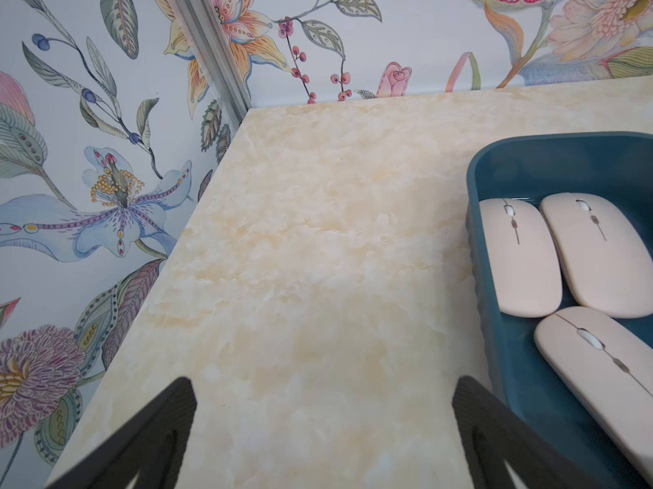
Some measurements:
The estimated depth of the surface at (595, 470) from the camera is 167 mm.
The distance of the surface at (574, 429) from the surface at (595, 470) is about 19 mm.
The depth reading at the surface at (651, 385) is 164 mm.
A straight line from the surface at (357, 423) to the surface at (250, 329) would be 119 mm long.
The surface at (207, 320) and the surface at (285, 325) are 81 mm apart.
